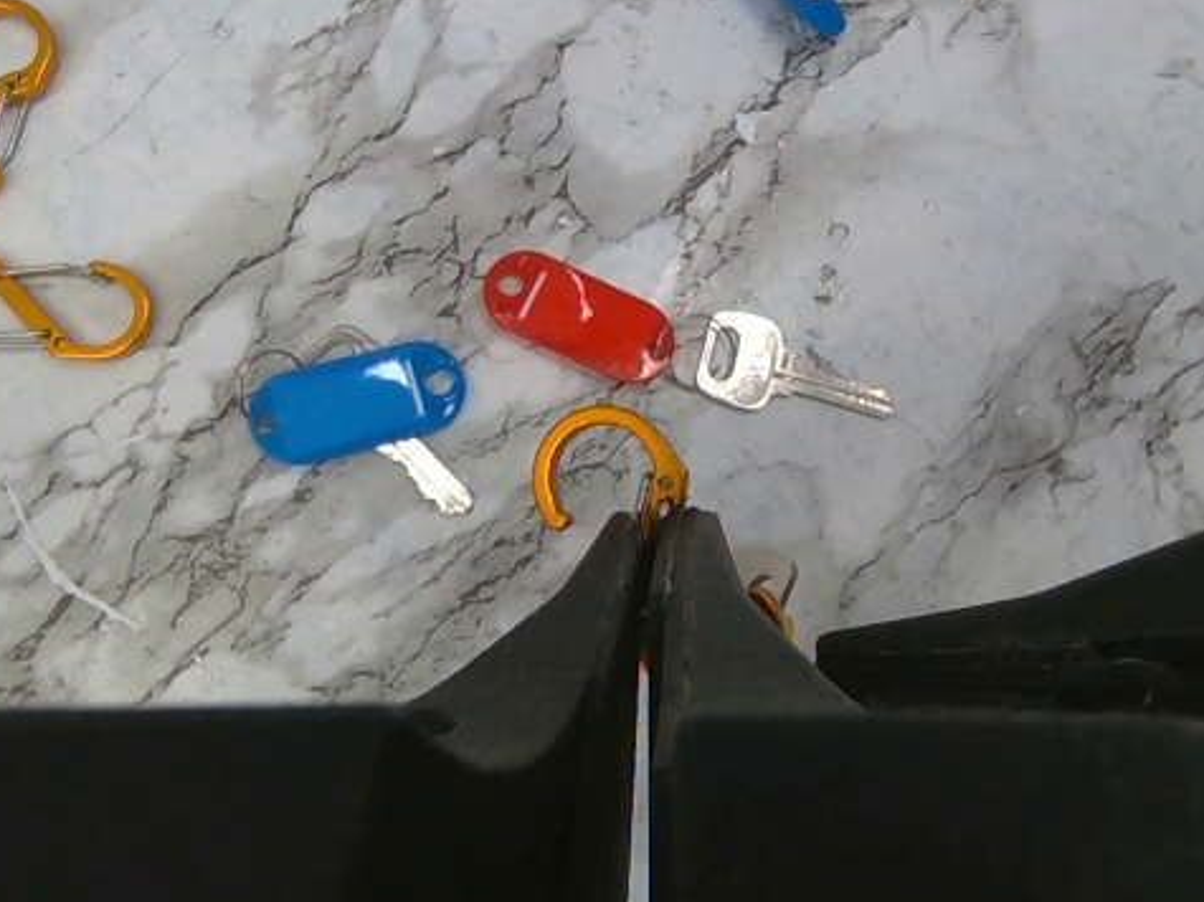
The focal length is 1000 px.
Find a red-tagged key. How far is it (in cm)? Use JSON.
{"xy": [541, 297], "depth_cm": 24.2}
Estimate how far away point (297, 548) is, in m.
0.226
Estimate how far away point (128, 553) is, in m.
0.218
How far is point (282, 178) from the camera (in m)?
0.236
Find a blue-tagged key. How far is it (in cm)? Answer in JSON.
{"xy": [378, 396], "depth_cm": 22.9}
